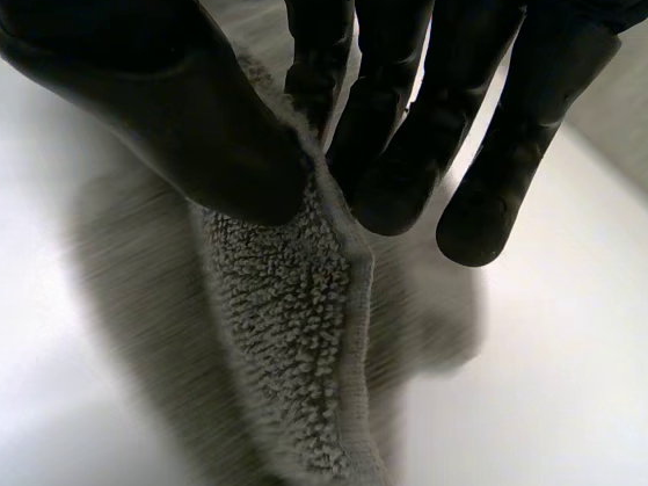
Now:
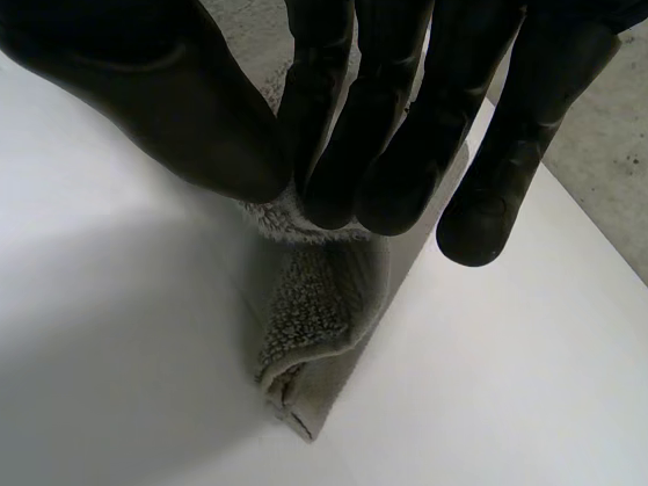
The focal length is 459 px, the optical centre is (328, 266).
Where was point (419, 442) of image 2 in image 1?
[523, 485]
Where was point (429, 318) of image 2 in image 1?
[521, 362]
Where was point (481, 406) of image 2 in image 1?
[580, 446]
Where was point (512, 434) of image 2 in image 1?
[614, 473]
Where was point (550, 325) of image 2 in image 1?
[644, 356]
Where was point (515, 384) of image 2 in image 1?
[612, 422]
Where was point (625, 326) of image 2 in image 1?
out of view
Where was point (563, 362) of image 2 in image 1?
out of view
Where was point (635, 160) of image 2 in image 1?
out of view
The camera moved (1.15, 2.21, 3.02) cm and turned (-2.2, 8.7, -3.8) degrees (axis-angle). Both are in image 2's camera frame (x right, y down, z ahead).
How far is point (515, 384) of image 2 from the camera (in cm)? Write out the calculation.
Same point in image 1: (612, 422)
Lens distortion: small
Corrected for the turn = (612, 422) rotated by (2.2, -8.7, 3.8) degrees = (511, 407)
Disparity in y = 407 - 384 = 23 px
Pixels from centre = 407 - 266 = 141 px
Depth = (focal length · move down - pixels from centre · move ahead) / disparity = (459 · 2.21 - 141 · 3.02) / 23 = (1014.39 - 425.82) / 23 = 588.57 / 23 = 25.6 cm
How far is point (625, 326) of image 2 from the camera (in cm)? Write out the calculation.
Same point in image 1: out of view, so can't triangulate
Depth ≈ 41.4 cm
